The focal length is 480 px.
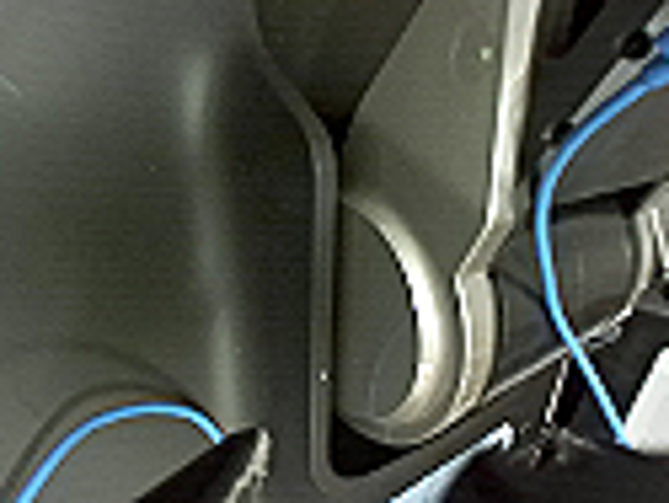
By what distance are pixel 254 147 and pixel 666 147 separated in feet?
0.576

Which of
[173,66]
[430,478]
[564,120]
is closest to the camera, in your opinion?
[564,120]

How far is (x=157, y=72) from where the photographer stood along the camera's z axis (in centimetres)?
18.6

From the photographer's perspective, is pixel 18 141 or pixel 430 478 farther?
pixel 430 478

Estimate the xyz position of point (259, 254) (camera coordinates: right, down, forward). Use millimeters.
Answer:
(-32, 1, 205)

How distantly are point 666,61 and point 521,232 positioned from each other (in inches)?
2.93

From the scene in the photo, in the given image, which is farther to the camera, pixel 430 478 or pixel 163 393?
pixel 430 478

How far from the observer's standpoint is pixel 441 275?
17.4cm

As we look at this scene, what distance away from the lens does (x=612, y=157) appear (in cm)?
18.2

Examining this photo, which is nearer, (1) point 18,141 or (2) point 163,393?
(1) point 18,141

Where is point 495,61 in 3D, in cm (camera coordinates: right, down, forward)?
(5.0, -6.0, 15.4)

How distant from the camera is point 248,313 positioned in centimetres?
21.4

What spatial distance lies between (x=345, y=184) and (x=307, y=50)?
10.1 cm

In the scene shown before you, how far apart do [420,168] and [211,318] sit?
0.112 meters

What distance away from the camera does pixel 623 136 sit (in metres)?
0.176

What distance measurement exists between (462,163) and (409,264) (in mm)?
41

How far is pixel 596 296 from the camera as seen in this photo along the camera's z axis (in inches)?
9.33

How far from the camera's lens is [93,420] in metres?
0.178

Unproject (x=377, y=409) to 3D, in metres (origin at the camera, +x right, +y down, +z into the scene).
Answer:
(0.018, 0.068, 0.205)

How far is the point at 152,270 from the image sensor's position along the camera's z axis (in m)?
0.194

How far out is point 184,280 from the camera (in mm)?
203

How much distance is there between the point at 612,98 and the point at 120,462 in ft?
0.704

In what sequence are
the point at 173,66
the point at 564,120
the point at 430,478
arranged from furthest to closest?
the point at 430,478 > the point at 173,66 > the point at 564,120
